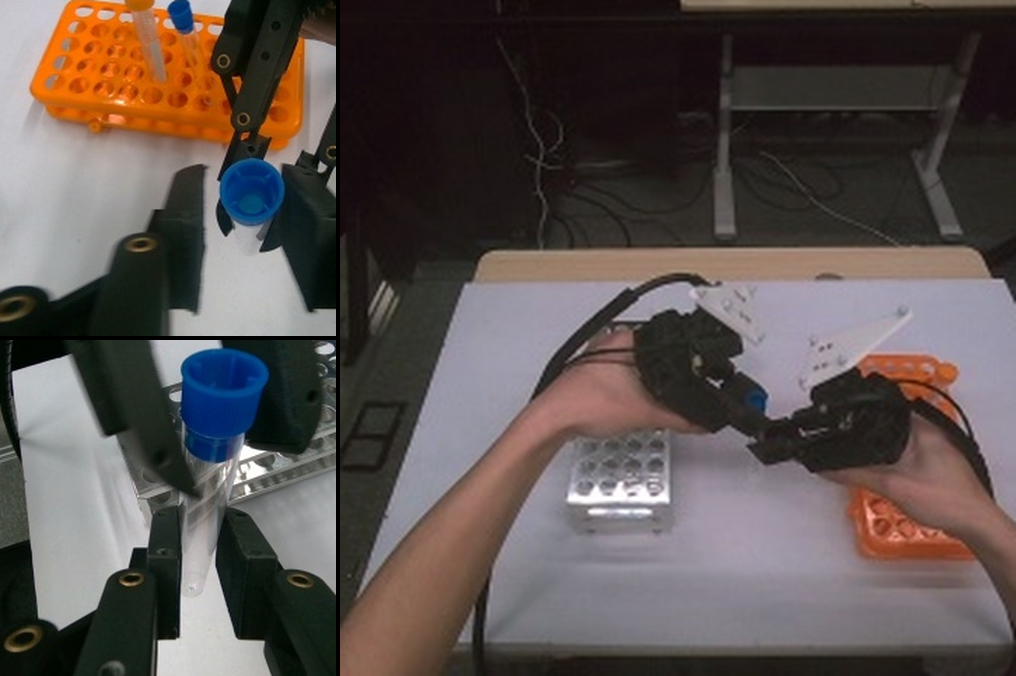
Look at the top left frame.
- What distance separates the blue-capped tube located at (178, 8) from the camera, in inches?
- Approximately 8.8 inches
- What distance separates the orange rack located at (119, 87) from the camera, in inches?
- Approximately 11.8 inches
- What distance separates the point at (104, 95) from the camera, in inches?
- Approximately 12.0 inches
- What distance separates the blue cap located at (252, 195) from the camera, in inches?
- Approximately 4.3 inches
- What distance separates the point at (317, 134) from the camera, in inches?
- Approximately 12.6 inches
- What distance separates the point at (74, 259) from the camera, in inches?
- Approximately 11.5 inches
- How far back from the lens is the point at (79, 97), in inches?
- Approximately 11.7 inches
